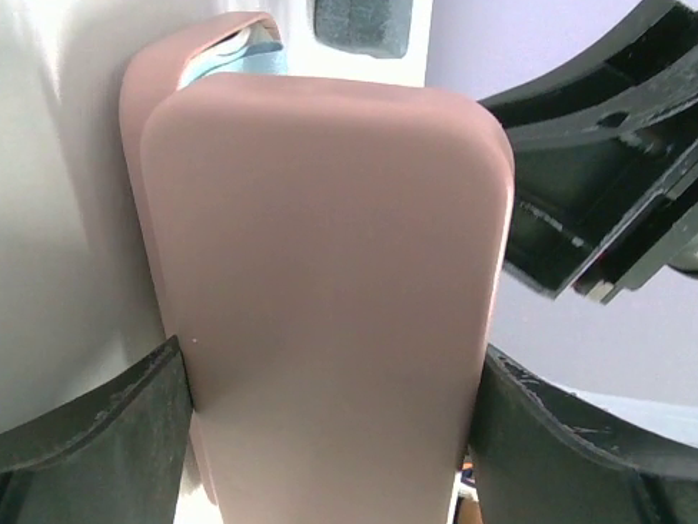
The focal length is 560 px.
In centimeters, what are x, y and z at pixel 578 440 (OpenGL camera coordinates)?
(3.3, -2.5, -7.9)

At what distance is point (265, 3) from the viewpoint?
19.6 centimetres

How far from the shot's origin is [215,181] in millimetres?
108

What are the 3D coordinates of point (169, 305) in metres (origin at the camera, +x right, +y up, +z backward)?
(-0.046, -0.011, -0.140)

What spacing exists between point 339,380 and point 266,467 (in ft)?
0.144

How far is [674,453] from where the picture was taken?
0.073 meters

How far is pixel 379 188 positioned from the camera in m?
0.100

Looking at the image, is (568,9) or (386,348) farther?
(568,9)

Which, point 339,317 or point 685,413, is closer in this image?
point 339,317

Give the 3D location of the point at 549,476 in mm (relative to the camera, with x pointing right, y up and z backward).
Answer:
(31, -33, -87)

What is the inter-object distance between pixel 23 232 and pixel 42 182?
0.034ft

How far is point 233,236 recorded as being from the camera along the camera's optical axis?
0.372 feet

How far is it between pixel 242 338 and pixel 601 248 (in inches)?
5.42

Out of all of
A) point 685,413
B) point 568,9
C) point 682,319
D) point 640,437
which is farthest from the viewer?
point 682,319

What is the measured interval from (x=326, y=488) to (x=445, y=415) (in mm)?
46

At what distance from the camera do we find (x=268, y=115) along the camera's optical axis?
0.099 metres

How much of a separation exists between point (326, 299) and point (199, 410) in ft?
0.185

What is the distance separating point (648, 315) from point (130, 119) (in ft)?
2.654

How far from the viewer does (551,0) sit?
0.669 metres

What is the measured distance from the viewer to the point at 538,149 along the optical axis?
0.638 feet

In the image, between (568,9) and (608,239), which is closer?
(608,239)

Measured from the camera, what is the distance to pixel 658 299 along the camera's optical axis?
30.10 inches

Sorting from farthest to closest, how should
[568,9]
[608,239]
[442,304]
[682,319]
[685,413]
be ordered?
1. [682,319]
2. [568,9]
3. [685,413]
4. [608,239]
5. [442,304]
